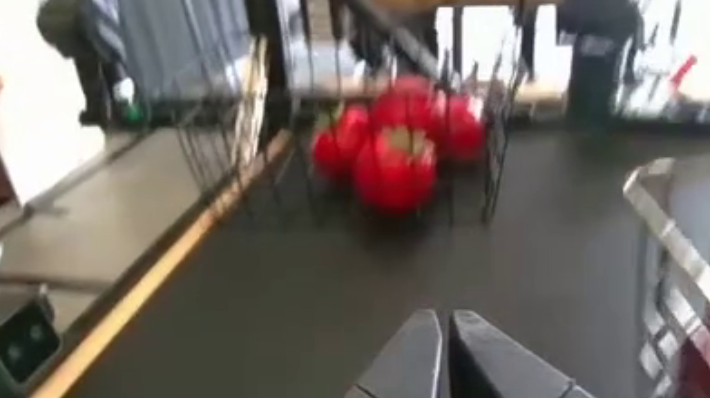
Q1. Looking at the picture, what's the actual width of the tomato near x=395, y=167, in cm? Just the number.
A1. 7.1

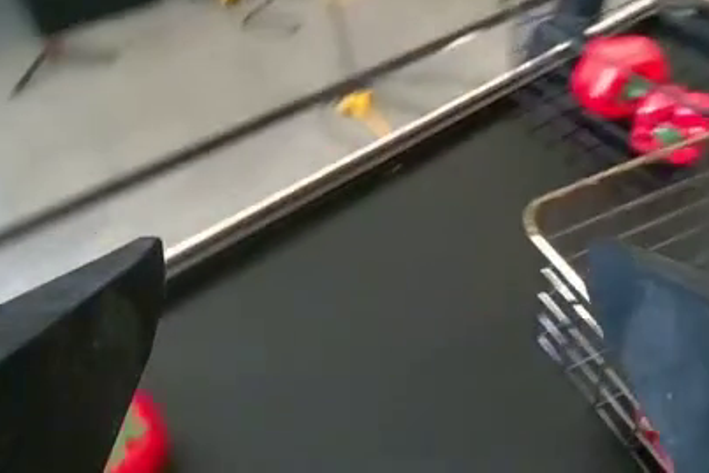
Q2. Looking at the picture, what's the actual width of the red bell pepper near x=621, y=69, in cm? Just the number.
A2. 9.0

